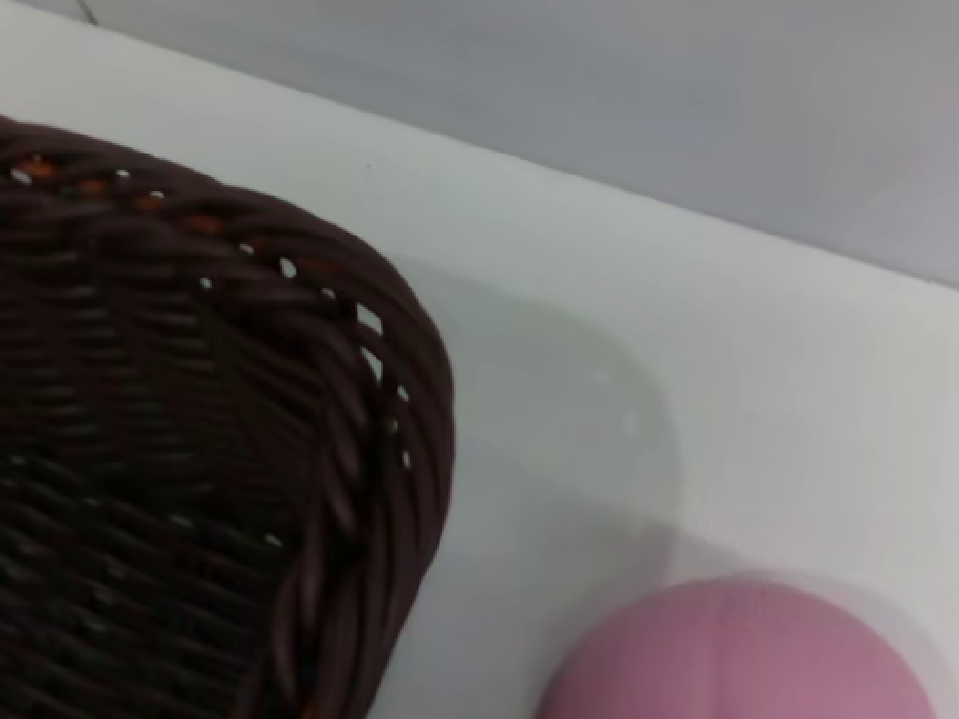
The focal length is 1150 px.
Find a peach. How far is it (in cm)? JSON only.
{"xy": [738, 710], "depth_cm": 21.3}
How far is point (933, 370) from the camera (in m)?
0.247
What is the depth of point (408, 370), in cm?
15.7
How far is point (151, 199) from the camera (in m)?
0.182
